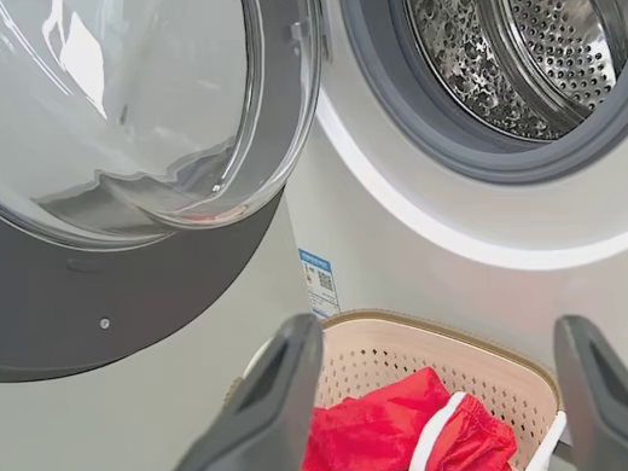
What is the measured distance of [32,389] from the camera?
825 millimetres

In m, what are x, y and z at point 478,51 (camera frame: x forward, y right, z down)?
(0.513, 0.139, -0.154)

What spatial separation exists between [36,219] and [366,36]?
33.2 cm

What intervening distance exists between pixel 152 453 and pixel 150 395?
0.108 metres

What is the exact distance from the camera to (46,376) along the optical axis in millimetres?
391

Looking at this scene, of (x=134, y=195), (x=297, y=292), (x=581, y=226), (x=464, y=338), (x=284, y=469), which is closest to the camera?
(x=284, y=469)

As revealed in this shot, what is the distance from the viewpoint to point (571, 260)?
470 mm

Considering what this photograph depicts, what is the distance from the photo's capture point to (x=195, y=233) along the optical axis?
47.9 centimetres

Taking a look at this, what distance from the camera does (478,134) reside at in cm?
53.6

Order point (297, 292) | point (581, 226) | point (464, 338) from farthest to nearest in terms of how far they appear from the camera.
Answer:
point (297, 292), point (464, 338), point (581, 226)

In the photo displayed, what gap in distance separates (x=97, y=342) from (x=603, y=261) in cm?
37.4

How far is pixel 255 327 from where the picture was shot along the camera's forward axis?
870mm

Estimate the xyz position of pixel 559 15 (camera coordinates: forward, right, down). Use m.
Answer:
(0.453, 0.185, -0.167)

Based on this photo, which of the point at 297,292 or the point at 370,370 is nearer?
the point at 370,370

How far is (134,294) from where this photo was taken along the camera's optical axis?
1.439ft

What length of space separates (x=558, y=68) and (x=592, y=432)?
437 millimetres

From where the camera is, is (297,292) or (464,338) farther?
(297,292)

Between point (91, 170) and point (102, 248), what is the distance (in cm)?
5.6

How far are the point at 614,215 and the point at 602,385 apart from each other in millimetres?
403

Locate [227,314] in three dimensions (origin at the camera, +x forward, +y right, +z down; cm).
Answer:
(92.2, -12.9, 12.1)

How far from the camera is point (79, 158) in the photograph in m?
0.371

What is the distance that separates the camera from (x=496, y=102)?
1.680ft

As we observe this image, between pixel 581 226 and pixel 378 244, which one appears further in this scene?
pixel 378 244
